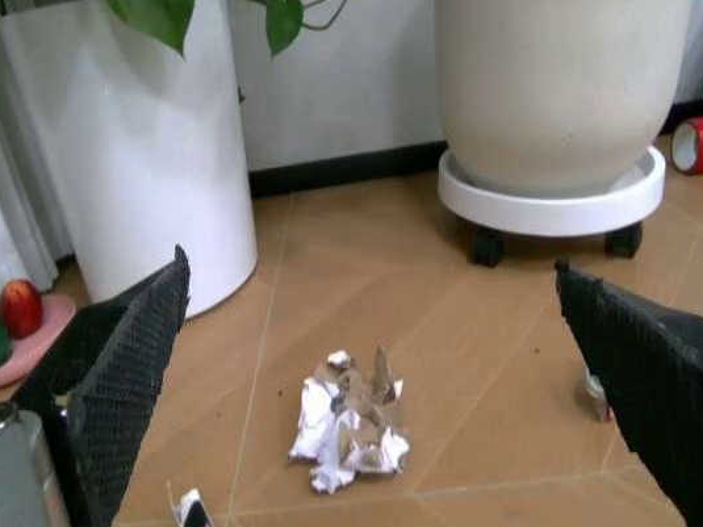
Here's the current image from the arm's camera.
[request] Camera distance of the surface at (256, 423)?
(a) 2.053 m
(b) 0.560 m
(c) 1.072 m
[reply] b
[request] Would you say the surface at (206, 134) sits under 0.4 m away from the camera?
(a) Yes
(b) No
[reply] b
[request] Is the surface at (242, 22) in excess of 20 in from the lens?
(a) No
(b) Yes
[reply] b
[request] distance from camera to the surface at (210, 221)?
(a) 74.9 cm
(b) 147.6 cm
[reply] a
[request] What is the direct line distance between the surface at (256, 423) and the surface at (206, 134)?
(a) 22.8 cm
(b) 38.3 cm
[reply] b
